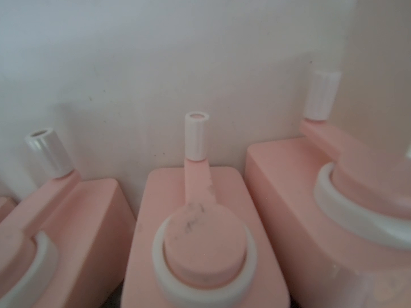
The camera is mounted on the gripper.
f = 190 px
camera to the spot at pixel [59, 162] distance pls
Its depth is about 9.2 cm.
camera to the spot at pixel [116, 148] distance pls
Its depth is about 10.7 cm.
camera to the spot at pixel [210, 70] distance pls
Its depth is about 9.6 cm.
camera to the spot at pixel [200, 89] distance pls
Its depth is about 10.0 cm.
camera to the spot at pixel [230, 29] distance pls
Its depth is about 9.0 cm.
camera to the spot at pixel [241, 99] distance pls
Its depth is about 10.4 cm.
